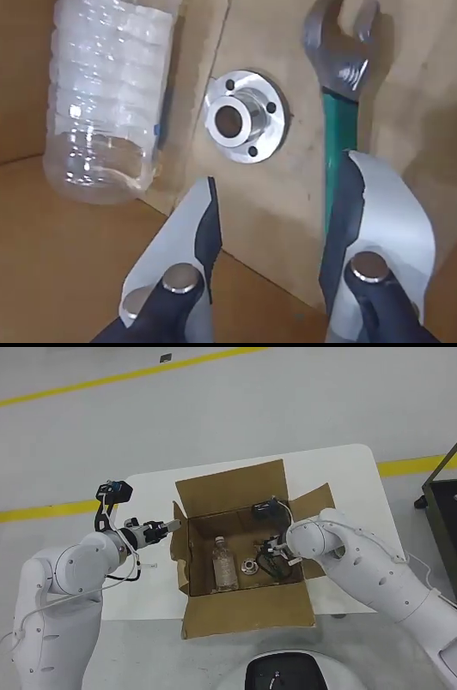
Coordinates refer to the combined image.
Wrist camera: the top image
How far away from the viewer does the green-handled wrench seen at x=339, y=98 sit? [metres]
0.179
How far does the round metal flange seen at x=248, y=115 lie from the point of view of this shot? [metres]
0.210
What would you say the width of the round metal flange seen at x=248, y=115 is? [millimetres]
48
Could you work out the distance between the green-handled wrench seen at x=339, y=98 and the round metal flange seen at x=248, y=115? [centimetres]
5.6
